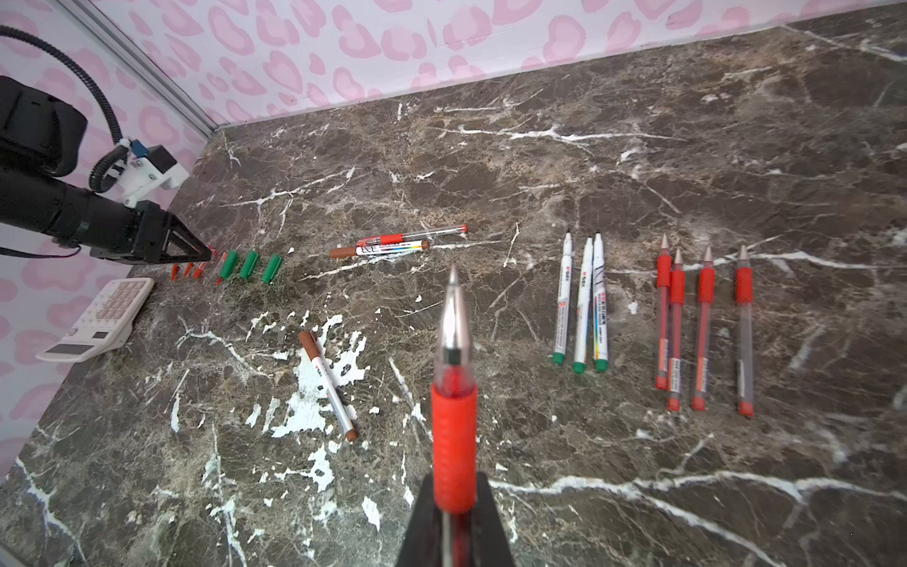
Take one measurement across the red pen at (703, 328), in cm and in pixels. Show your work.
Physical size ≈ 13.6 cm
Edges: (700, 410), (708, 245)
Size in pixels = √((708 - 700)² + (410 - 245)²) = 165 px
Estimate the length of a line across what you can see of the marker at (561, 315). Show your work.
Physical size ≈ 13.0 cm
Edges: (558, 365), (568, 232)
Size in pixels = √((568 - 558)² + (365 - 232)²) = 133 px
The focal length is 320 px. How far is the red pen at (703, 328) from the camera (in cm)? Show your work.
Depth = focal length × physical size / size in pixels = 320 × 13.6 / 165 = 26.4 cm
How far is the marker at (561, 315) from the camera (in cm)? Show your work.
Depth = focal length × physical size / size in pixels = 320 × 13.0 / 133 = 31.3 cm
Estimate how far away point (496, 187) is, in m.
0.397
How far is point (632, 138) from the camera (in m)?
0.366
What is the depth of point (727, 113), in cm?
34.3
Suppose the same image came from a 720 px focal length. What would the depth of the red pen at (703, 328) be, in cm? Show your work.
Depth = focal length × physical size / size in pixels = 720 × 13.6 / 165 = 59.3 cm
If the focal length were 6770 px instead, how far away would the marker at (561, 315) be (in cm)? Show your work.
Depth = focal length × physical size / size in pixels = 6770 × 13.0 / 133 = 661.7 cm
